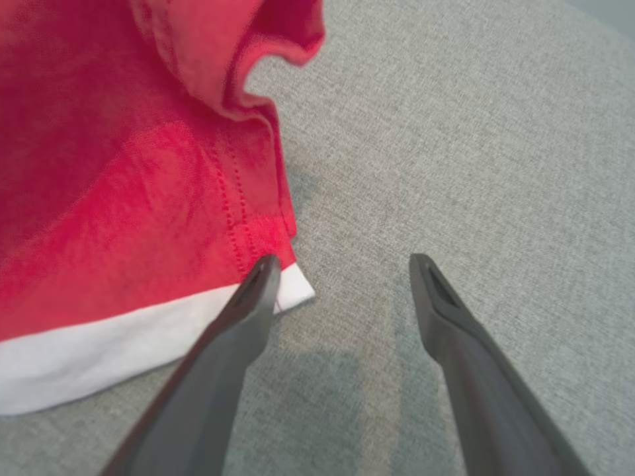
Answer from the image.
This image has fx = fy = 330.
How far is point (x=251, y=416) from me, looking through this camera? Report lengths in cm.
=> 10.8 cm
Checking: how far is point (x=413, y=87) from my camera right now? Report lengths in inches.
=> 6.0 in
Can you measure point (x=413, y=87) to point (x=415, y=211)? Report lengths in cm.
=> 6.4 cm
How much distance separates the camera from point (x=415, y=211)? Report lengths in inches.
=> 5.2 in
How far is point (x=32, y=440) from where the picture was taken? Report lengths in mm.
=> 104 mm
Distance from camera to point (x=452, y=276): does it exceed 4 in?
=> Yes
